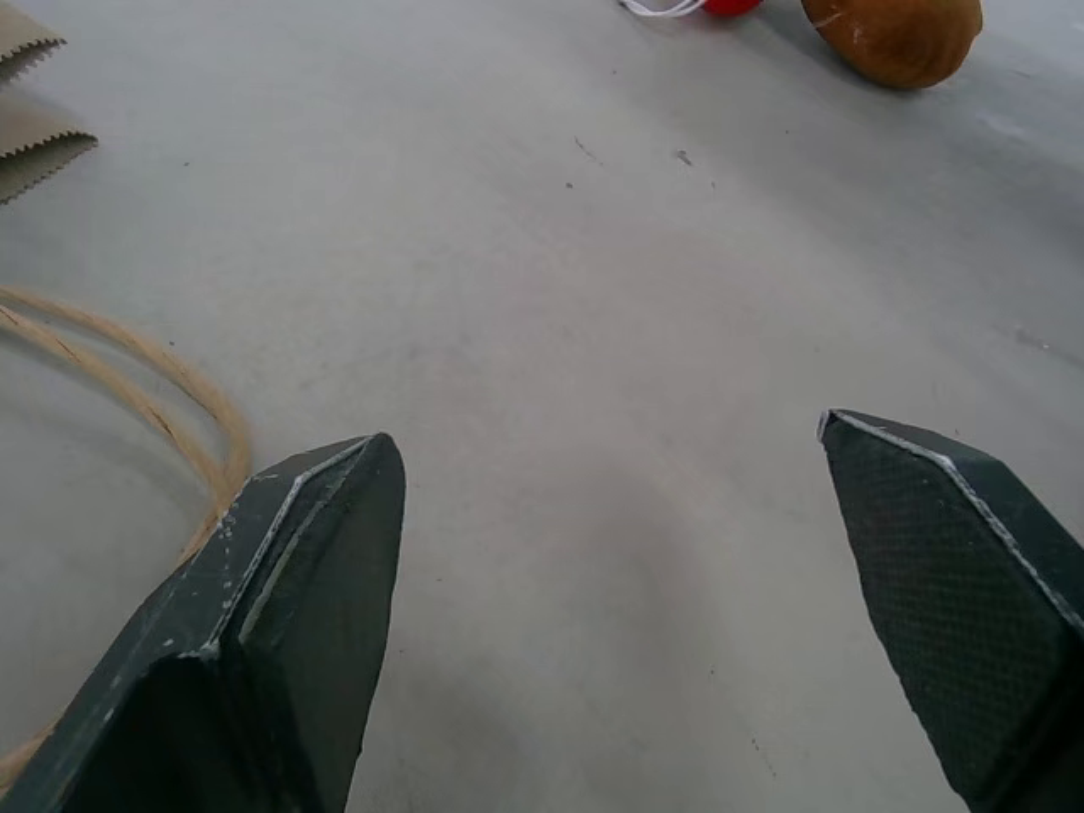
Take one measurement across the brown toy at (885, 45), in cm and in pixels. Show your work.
Real size ~ 5.9 cm
Edges: (827, 45), (971, 45)
Size in the image = 971 - 827 = 144 px
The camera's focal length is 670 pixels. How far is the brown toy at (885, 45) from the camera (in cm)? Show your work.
Depth = focal length * real size / size in the image = 670 * 5.9 / 144 = 27.5 cm
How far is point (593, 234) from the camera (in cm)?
18.7
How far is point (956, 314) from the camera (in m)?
0.205
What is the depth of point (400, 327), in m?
0.149
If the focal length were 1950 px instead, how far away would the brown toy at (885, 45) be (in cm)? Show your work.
Depth = focal length * real size / size in the image = 1950 * 5.9 / 144 = 79.9 cm
